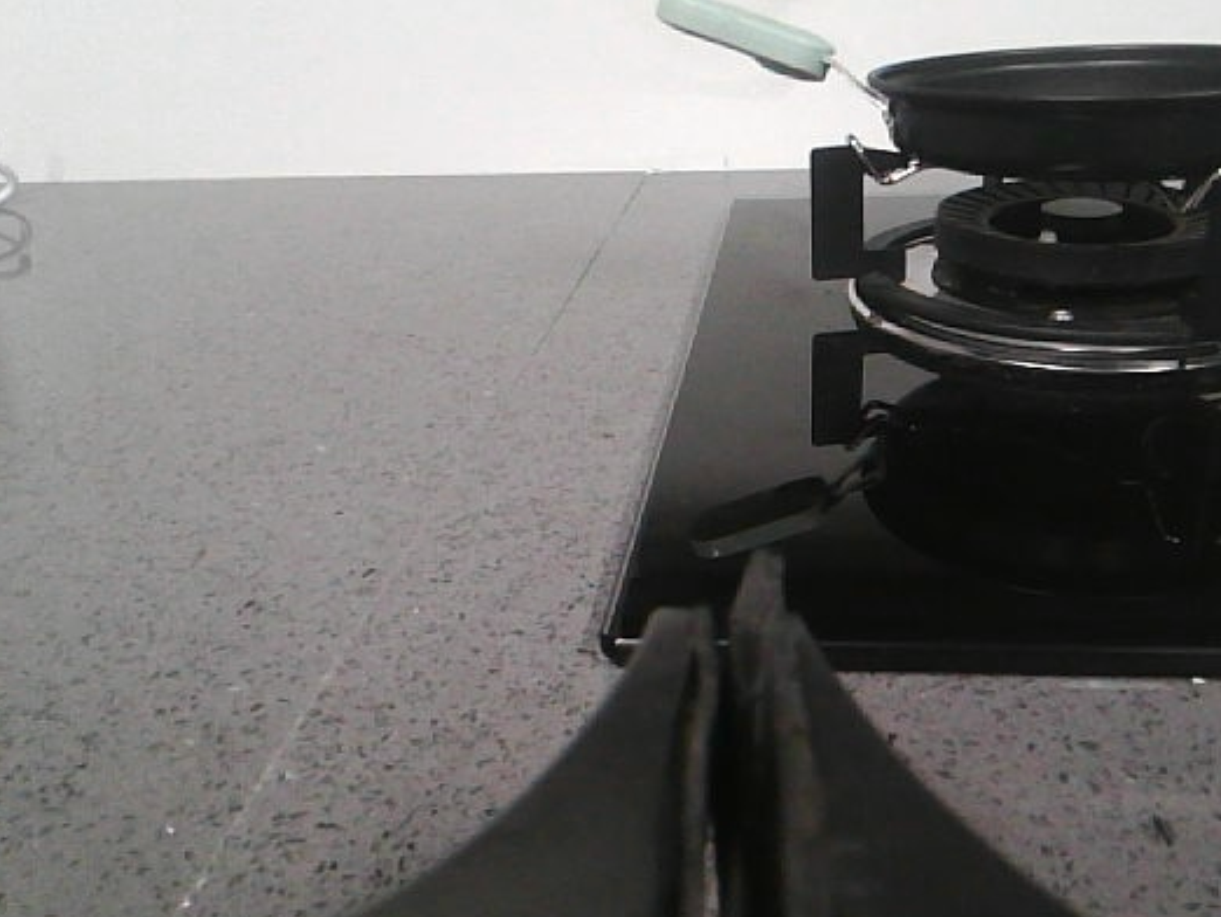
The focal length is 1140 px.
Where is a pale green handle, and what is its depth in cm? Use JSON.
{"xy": [787, 50], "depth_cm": 39.8}
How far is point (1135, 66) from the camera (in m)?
0.48
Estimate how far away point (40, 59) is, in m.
0.70
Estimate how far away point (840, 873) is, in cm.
7.0
